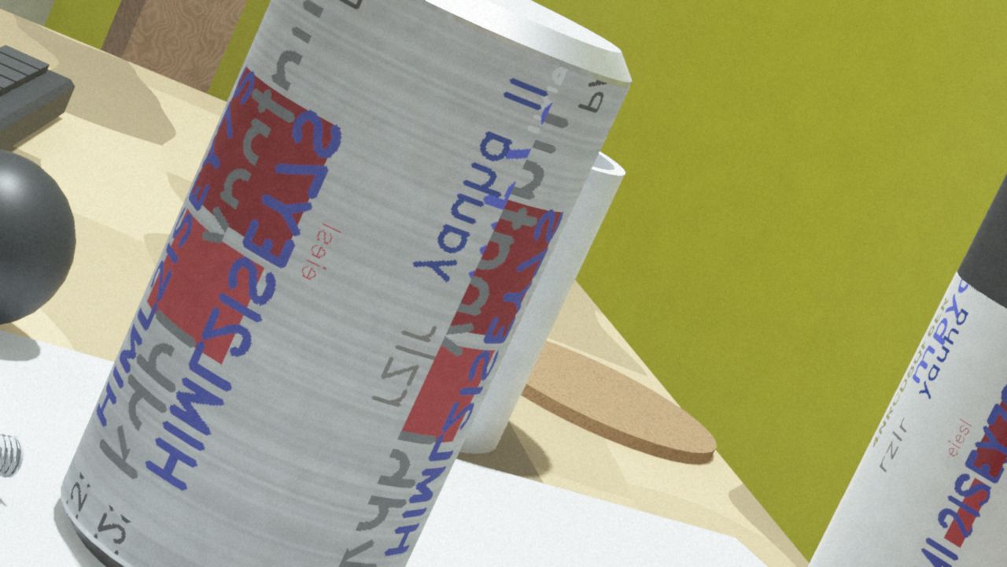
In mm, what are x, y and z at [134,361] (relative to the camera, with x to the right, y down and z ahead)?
(-67, 14, 406)

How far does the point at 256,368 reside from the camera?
39.0cm

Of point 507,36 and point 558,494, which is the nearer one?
point 507,36

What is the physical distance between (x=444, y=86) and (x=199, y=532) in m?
0.090

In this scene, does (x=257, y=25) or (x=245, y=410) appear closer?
(x=245, y=410)

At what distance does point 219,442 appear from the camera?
392 millimetres

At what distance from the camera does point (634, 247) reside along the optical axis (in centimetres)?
375.7

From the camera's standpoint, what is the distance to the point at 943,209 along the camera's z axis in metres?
3.425

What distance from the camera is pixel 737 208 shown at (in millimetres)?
3646

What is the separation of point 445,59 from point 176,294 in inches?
2.61

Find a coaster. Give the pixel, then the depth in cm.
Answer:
[615,407], 70.5 cm

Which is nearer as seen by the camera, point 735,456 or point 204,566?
point 204,566

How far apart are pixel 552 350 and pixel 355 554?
1.133ft

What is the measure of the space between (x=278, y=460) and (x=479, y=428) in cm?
20.0

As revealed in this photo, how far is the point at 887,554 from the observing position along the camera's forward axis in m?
0.354

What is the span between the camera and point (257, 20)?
4350 millimetres

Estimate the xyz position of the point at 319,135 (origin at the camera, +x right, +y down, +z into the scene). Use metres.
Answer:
(-0.031, -0.025, 0.384)

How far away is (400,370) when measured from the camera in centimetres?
39.2
